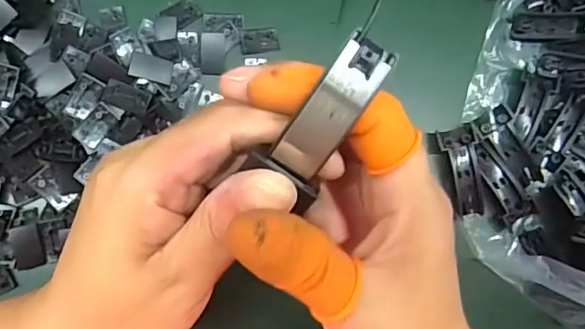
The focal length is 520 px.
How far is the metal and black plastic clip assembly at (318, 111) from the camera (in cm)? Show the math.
Edges: (377, 45), (283, 175)
Physical span ~ 5.0 cm
Span in pixels = sqrt((377 - 283)**2 + (175 - 45)**2) = 160 px
Distance from the camera = focal length * physical span / span in pixels = 520 * 5.0 / 160 = 16.2 cm
